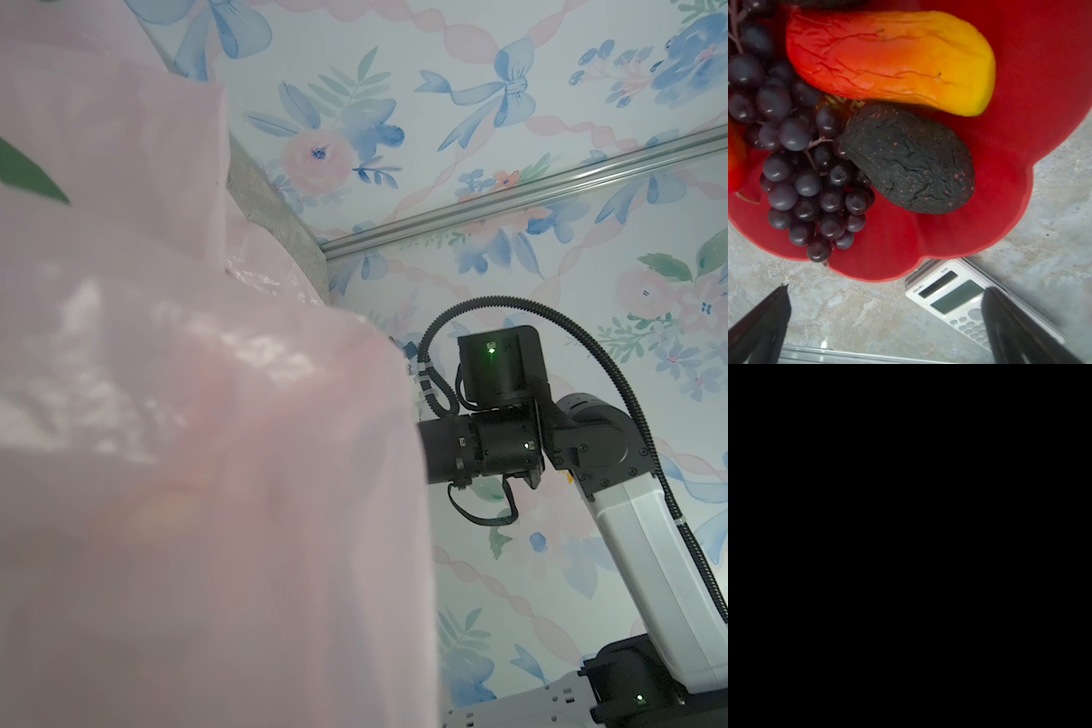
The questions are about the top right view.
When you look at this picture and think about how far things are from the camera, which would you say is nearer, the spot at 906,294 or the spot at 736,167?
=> The spot at 736,167.
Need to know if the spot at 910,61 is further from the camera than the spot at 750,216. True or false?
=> False.
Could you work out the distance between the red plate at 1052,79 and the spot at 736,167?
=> 184 millimeters.
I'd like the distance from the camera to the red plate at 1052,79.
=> 109 millimeters.
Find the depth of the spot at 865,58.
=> 102 millimeters.
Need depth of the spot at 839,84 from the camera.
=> 108 millimeters.
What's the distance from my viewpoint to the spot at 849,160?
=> 142 millimeters.
